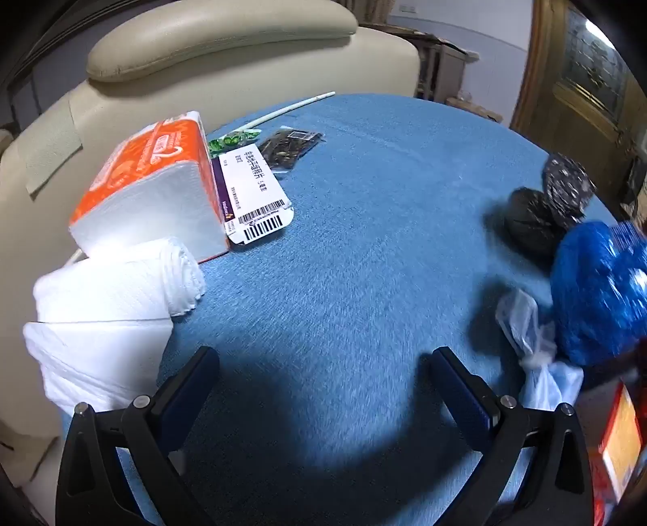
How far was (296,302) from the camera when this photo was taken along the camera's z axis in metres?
0.127

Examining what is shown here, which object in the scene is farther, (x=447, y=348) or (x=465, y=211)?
(x=465, y=211)

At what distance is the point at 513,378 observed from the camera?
0.095 meters

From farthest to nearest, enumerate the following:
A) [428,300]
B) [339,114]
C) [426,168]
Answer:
[339,114] → [426,168] → [428,300]

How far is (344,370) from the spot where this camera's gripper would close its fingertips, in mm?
28

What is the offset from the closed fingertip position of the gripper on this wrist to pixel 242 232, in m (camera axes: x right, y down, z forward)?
(-0.045, -0.061, 0.006)

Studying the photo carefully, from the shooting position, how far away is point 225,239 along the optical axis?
13.7 centimetres

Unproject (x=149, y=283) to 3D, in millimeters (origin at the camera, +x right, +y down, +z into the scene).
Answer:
(-77, 2, 91)

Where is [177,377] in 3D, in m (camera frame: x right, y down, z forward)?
(-0.055, 0.038, 0.077)

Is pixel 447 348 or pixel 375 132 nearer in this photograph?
pixel 447 348

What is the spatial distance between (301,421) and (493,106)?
2.558m

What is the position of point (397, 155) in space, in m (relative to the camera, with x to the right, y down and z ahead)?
(0.076, -0.123, 0.221)

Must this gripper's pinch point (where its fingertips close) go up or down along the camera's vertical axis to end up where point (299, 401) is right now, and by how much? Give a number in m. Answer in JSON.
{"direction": "down", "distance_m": 0.018}

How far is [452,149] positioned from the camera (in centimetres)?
24.3

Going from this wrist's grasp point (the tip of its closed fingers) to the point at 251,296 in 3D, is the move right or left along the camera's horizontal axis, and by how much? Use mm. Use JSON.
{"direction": "left", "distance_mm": 37}

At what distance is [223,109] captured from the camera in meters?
0.297

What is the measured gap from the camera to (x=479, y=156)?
0.240 meters

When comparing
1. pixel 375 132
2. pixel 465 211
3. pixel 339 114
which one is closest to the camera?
pixel 465 211

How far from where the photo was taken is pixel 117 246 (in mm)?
95

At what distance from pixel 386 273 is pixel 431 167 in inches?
5.77

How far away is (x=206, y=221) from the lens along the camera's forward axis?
0.388 feet

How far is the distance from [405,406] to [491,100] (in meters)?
2.529

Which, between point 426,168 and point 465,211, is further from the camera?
point 426,168

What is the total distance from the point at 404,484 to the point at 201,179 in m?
0.164

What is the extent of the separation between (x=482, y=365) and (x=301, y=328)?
95 millimetres

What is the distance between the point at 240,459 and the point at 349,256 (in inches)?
4.75

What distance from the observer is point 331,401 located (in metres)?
0.098
